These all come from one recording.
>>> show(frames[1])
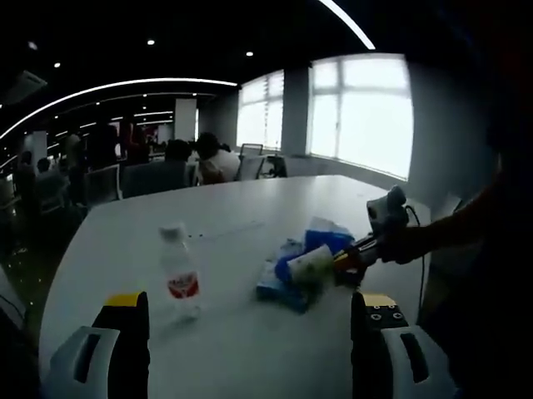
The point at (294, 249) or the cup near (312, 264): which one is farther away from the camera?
the point at (294, 249)

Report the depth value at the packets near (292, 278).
319 mm

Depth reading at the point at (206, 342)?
216 mm

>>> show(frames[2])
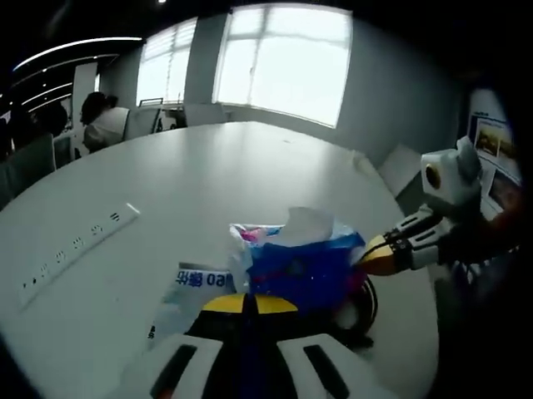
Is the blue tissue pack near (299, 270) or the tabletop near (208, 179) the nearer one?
the blue tissue pack

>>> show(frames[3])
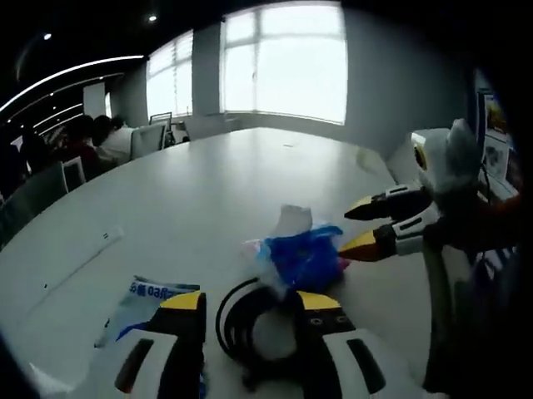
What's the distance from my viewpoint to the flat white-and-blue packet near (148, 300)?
172 mm

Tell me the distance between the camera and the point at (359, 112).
1356 mm

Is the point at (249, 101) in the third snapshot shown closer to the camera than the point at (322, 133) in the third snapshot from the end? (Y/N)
Y

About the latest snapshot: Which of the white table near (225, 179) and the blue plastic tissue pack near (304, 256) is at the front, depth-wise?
the blue plastic tissue pack

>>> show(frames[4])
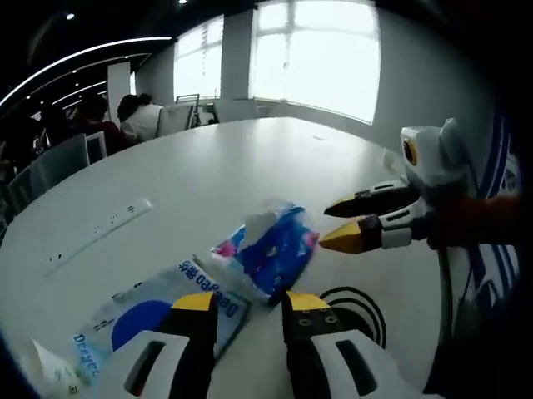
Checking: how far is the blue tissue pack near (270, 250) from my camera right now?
207 mm

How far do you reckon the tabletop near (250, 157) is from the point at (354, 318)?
448 mm

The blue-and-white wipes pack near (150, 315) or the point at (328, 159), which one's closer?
the blue-and-white wipes pack near (150, 315)

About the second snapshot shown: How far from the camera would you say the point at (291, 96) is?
1677 mm

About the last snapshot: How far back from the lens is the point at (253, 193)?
344 mm

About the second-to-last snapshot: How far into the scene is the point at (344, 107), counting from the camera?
1417 mm

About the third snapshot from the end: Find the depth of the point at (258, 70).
1619 mm

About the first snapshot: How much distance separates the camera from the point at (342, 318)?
254 mm

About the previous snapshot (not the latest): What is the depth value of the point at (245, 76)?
1741 mm

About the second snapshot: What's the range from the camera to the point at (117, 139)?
794 mm

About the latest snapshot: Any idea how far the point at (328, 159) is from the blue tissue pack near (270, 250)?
409 mm

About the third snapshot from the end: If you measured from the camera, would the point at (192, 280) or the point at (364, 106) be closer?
the point at (192, 280)

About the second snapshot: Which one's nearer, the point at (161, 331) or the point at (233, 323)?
the point at (233, 323)

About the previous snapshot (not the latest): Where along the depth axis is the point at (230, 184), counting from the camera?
451 mm

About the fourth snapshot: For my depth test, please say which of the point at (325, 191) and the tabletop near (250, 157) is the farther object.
the tabletop near (250, 157)

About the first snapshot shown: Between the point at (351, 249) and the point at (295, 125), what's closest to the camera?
the point at (351, 249)

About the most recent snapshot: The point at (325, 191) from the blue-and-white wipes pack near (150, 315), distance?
374 mm

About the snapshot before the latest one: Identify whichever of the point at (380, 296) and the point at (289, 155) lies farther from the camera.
the point at (289, 155)

